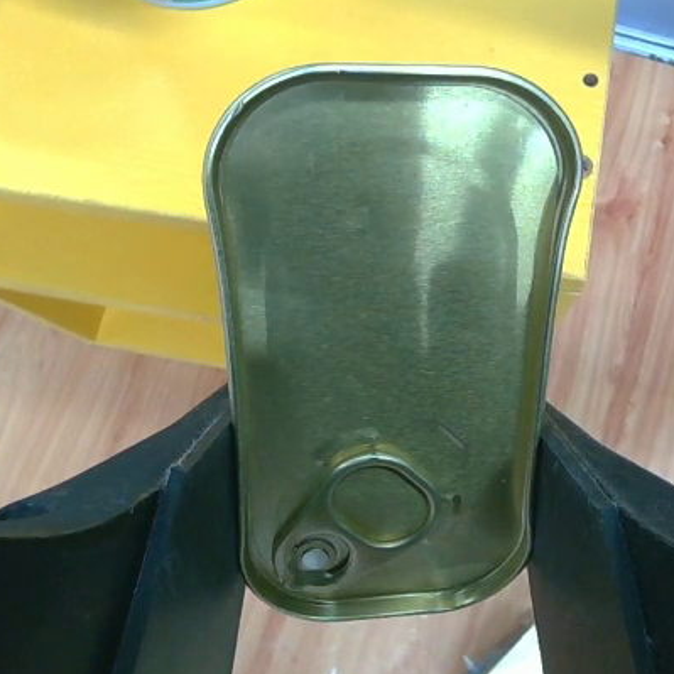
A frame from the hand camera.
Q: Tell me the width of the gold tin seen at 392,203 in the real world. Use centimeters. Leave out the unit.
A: 5.2
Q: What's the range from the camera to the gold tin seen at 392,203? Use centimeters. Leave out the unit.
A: 10.1
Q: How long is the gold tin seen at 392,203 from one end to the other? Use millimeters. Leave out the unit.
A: 93
